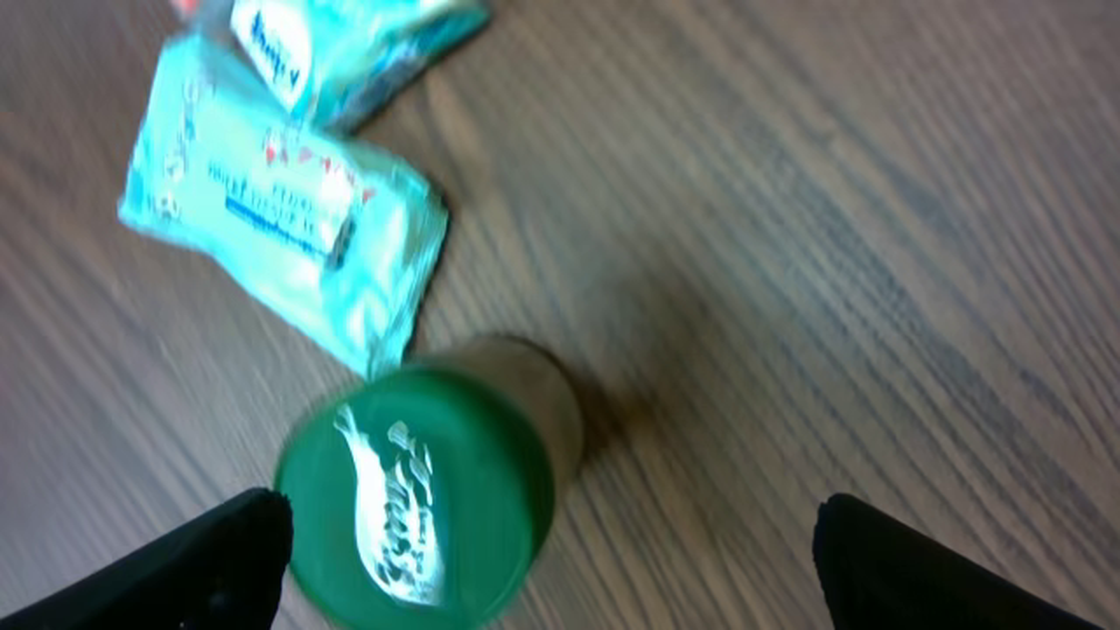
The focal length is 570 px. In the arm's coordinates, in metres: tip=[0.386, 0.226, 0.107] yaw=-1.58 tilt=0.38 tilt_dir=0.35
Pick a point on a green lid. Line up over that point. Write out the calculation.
Green lid: at (445, 445)
Spot straight below the gripper: (600, 387)
Gap right in the image ≈ -0.028 m
Gap up in the image ≈ 0.004 m
Image right, in the arm's axes = (cos(yaw), sin(yaw)) = (cos(-1.58), sin(-1.58)) = (-0.009, -1.000)
Image up, in the arm's axes = (-sin(yaw), cos(yaw)) = (1.000, -0.009)
Move = gap right × image right + gap up × image up = -0.028 × (-0.009, -1.000) + 0.004 × (1.000, -0.009) = (0.004, 0.028) m
Target = tip + move = (0.386, 0.226) + (0.004, 0.028) = (0.390, 0.254) m
Length of the move = √(0.004² + 0.028²) = 0.028 m
Lined up before the move (within 0.02 m)? 0.028 ≥ 0.02, so no
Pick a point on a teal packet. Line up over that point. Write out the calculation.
Teal packet: at (308, 209)
Spot straight below the gripper: (600, 387)
Gap right in the image ≈ -0.098 m
Gap up in the image ≈ 0.062 m
Image right, in the arm's axes = (cos(yaw), sin(yaw)) = (cos(-1.58), sin(-1.58)) = (-0.009, -1.000)
Image up, in the arm's axes = (-sin(yaw), cos(yaw)) = (1.000, -0.009)
Move = gap right × image right + gap up × image up = -0.098 × (-0.009, -1.000) + 0.062 × (1.000, -0.009) = (0.063, 0.097) m
Target = tip + move = (0.386, 0.226) + (0.063, 0.097) = (0.449, 0.323) m
Length of the move = √(0.063² + 0.097²) = 0.116 m
Lined up before the move (within 0.02 m)? 0.116 ≥ 0.02, so no
